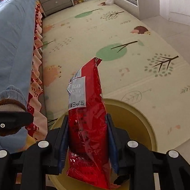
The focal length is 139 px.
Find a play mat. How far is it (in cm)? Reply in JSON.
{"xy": [154, 58], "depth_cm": 75.4}
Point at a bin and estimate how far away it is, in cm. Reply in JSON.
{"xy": [151, 135], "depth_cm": 28.5}
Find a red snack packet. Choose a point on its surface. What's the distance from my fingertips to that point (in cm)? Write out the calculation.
Where the fingertips would meet: at (87, 122), depth ≈ 12.9 cm
Red snack packet: at (89, 131), depth ≈ 9.6 cm
Forward = object depth - fingertip depth = 9.6 - 12.9 = -3.3 cm
Right of the fingertips ≈ 0.1 cm
Down from the fingertips ≈ -0.3 cm
Straight-line distance = √(forward² + right² + down²) = √((-3.3)² + 0.1² + (-0.3)²) = 3.3 cm
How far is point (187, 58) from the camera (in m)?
0.69
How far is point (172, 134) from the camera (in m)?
0.48
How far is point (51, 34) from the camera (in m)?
1.26
